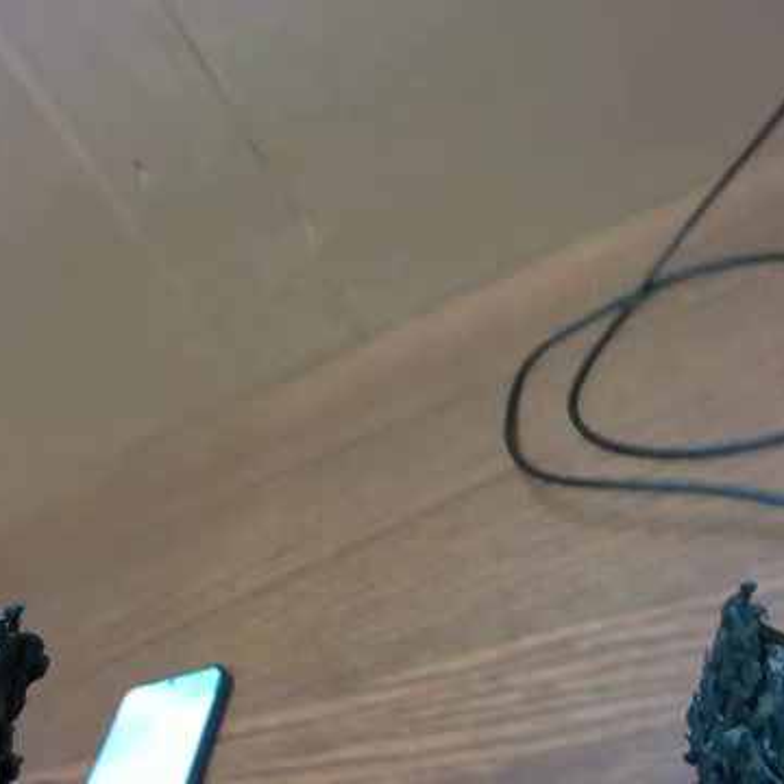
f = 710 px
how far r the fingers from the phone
About 13 in.
